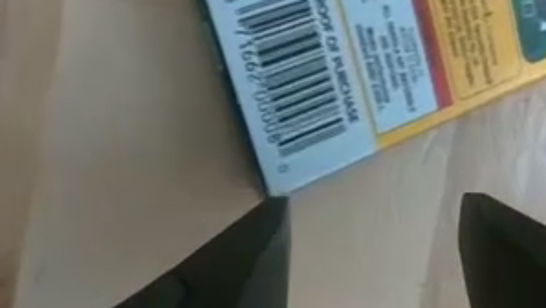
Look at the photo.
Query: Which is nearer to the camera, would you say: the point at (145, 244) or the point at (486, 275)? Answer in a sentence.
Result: Checking the point at (145, 244) against the point at (486, 275), the one with less depth is the point at (486, 275).
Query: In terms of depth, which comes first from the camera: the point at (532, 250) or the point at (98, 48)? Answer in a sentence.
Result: Of the point at (98, 48) and the point at (532, 250), the one nearer the lens is the point at (532, 250).
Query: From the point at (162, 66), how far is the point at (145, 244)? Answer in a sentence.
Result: The vector from the point at (162, 66) to the point at (145, 244) has a length of 33 millimetres.
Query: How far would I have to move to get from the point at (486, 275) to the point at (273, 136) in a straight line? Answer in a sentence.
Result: The point at (486, 275) and the point at (273, 136) are 45 millimetres apart.
